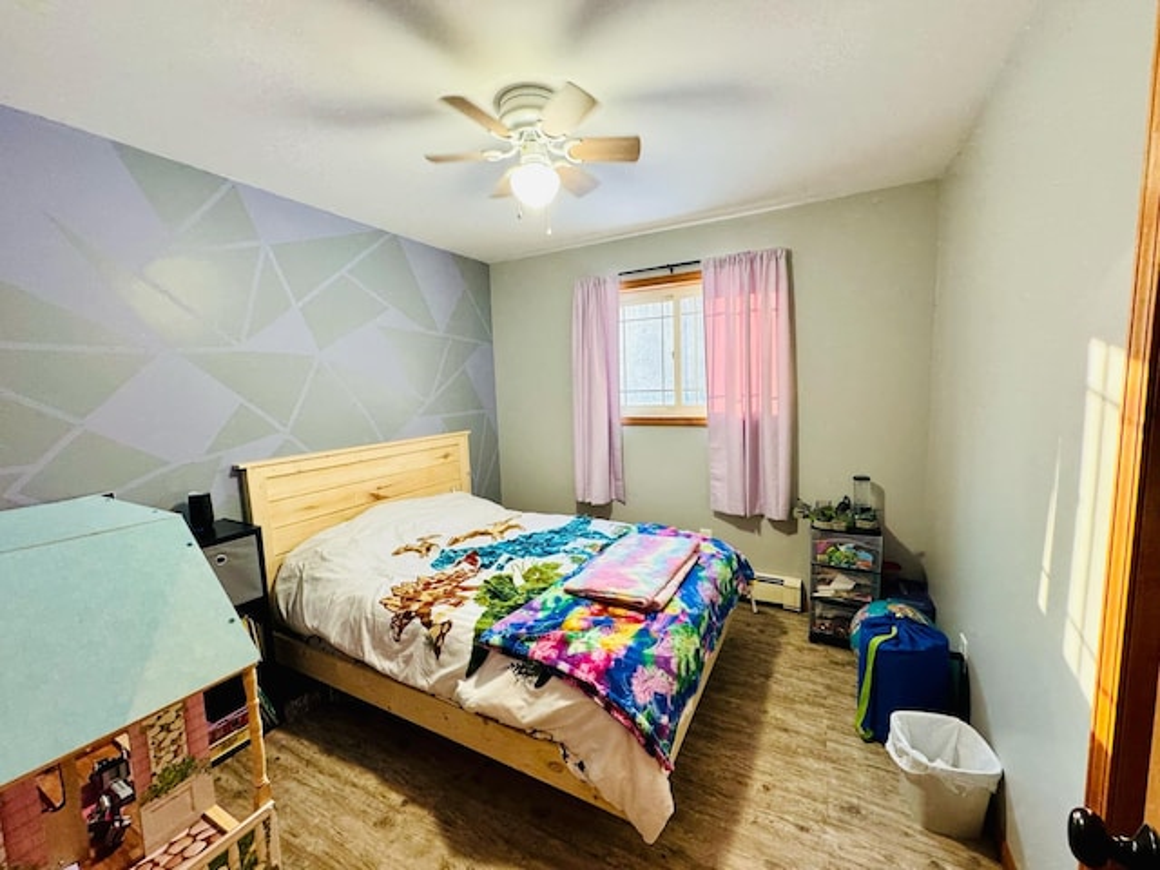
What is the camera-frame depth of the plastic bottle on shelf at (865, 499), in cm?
297.3
